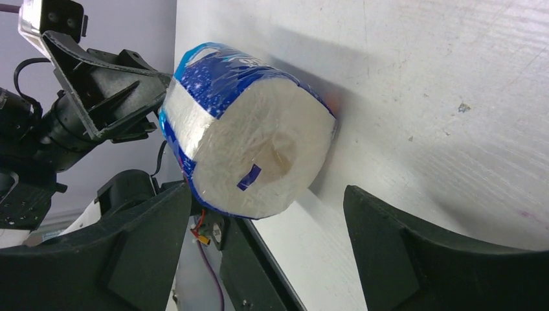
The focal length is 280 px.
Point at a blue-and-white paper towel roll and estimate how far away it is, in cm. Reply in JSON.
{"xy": [248, 122], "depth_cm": 16.5}
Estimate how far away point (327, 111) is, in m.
0.195
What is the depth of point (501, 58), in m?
0.121
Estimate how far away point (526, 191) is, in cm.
11.9
